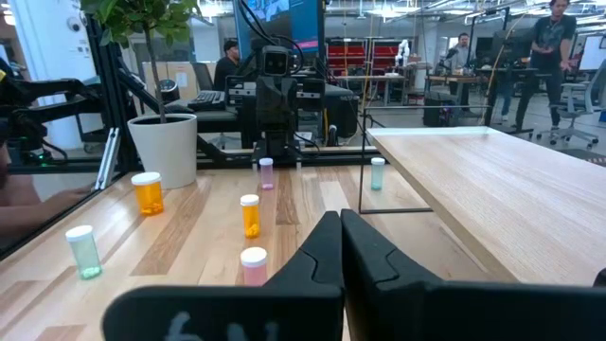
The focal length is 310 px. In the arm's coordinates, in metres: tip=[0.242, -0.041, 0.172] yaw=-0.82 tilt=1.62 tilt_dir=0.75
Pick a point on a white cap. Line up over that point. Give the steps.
White cap: pixel (253, 256)
Going straight down, the gripper lands: below the picture
Gap right in the picture ≈ -0.065 m
Gap up in the picture ≈ 0.170 m
Picture right, in the arm's axes = (cos(yaw), sin(yaw)) = (cos(-0.82), sin(-0.82)) = (0.682, -0.731)
Picture up, in the arm's axes = (-sin(yaw), cos(yaw)) = (0.731, 0.682)
Move = gap right × picture right + gap up × picture up = -0.065 × (0.682, -0.731) + 0.170 × (0.731, 0.682) = (0.080, 0.163) m
Goal = tip + move = (0.242, -0.041) + (0.080, 0.163) = (0.322, 0.122) m
Distance to move = √(0.080² + 0.163²) = 0.182 m
Lined up already (within 0.02 m)? 0.182 ≥ 0.02, so no
